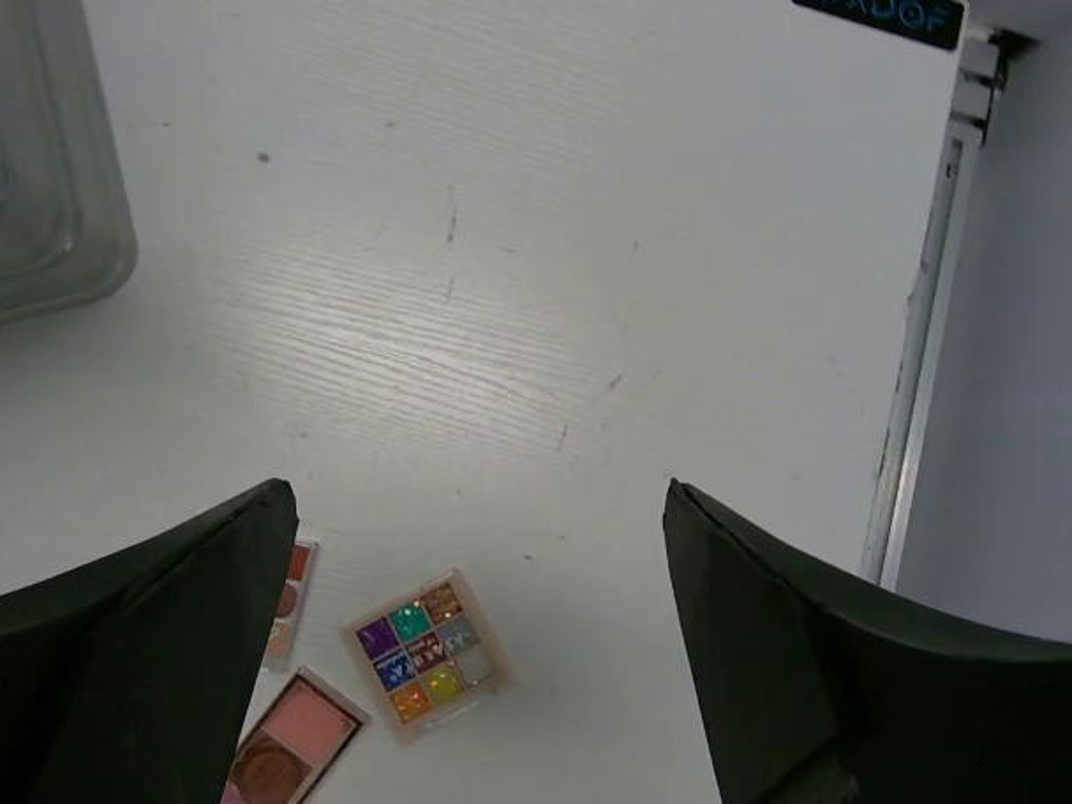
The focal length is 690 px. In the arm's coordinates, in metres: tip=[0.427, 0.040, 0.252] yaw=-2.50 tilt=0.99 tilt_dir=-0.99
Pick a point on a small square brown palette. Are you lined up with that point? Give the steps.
Small square brown palette: at (427, 655)
Where the gripper would land if it went straight down: (462, 492)
Offset right in the image ≈ -0.018 m
Offset up in the image ≈ -0.088 m
Image right, in the arm's axes = (cos(yaw), sin(yaw)) = (cos(-2.50), sin(-2.50)) = (-0.801, -0.598)
Image up, in the arm's axes = (-sin(yaw), cos(yaw)) = (0.598, -0.801)
Move = offset right × image right + offset up × image up = -0.018 × (-0.801, -0.598) + (-0.088) × (0.598, -0.801) = (-0.038, 0.081) m
Target = tip + move = (0.427, 0.040) + (-0.038, 0.081) = (0.389, 0.121) m
Distance to move = √((-0.038)² + 0.081²) = 0.089 m
Lined up (within 0.02 m)? 0.089 ≥ 0.02, so no
